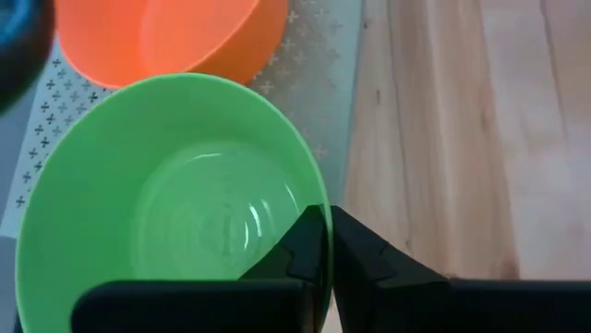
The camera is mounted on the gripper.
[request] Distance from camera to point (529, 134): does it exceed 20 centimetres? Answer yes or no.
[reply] yes
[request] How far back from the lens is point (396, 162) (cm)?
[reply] 26.1 centimetres
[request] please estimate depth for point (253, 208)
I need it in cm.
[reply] 13.8 centimetres
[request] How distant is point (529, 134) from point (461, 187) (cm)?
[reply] 6.7 centimetres
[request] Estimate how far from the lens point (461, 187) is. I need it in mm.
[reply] 244 millimetres
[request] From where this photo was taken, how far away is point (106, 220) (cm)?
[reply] 13.6 centimetres
